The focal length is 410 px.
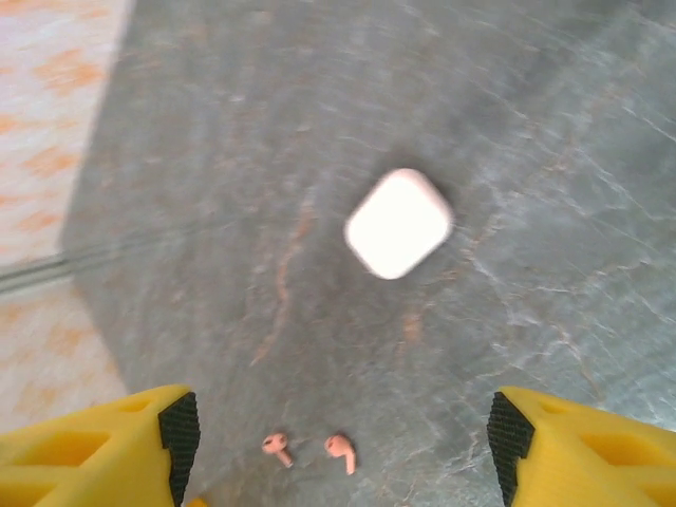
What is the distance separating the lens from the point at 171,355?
0.48 m

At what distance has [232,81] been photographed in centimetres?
29.4

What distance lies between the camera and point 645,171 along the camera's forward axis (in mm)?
159

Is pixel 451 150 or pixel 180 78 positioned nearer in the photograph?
pixel 451 150

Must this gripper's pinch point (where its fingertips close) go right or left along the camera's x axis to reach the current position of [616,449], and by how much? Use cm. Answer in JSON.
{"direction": "right", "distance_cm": 4.7}

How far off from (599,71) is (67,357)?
78.0cm

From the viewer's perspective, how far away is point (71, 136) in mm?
457

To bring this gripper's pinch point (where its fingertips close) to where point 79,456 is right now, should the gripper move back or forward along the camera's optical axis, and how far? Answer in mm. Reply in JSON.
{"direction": "back", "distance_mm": 23}

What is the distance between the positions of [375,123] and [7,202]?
1.672 feet

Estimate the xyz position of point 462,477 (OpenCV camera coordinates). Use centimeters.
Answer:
(7.5, 14.3, 25.6)

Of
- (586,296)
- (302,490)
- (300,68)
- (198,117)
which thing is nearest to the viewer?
(586,296)

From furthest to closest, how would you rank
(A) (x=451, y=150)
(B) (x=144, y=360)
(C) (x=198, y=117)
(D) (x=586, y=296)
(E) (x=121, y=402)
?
1. (B) (x=144, y=360)
2. (C) (x=198, y=117)
3. (A) (x=451, y=150)
4. (D) (x=586, y=296)
5. (E) (x=121, y=402)

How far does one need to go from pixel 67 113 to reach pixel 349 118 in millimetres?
349

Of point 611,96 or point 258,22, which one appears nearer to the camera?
point 611,96

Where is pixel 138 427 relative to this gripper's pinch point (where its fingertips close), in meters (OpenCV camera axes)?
(-0.035, -0.005, -0.024)

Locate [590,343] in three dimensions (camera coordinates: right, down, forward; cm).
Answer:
(11.4, 4.3, 18.8)

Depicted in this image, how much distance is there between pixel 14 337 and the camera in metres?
0.63

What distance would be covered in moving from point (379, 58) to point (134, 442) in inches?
8.18

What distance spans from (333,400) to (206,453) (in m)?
0.27

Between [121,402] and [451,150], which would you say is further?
[451,150]

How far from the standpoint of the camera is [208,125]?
32.4 centimetres

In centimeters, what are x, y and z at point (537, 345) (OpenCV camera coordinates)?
(9.7, 4.8, 20.5)

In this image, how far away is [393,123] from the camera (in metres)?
0.22

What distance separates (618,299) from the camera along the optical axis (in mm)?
176

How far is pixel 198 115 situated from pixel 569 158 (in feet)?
0.89

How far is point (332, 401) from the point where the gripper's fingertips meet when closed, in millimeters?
239

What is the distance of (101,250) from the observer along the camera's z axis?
0.54 metres
